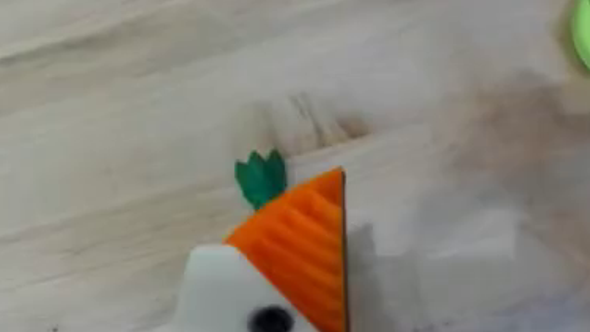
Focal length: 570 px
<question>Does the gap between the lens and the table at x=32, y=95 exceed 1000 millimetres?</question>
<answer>No</answer>
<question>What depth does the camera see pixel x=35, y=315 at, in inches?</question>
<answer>16.6 inches</answer>
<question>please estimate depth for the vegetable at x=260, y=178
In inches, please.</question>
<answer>16.7 inches</answer>
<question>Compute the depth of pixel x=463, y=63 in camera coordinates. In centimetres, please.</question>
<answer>44.3 centimetres</answer>
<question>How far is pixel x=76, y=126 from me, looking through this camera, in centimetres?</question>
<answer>47.0 centimetres</answer>
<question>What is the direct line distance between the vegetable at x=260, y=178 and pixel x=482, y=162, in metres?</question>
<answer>0.164 metres</answer>
